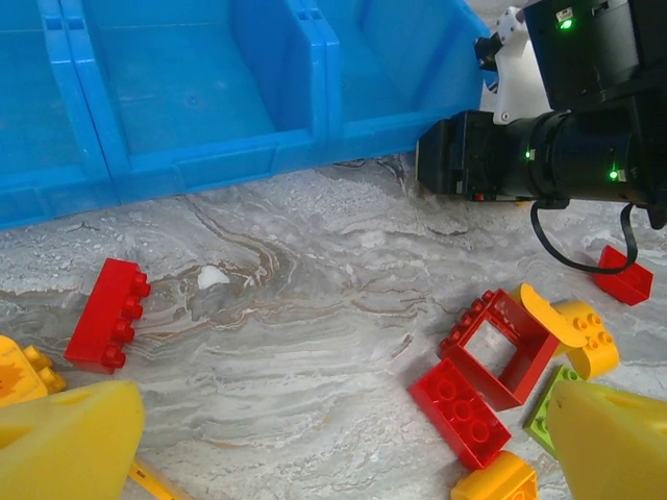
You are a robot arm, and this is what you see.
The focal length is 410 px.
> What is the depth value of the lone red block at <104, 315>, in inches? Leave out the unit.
9.3
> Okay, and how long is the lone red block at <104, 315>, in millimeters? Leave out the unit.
64
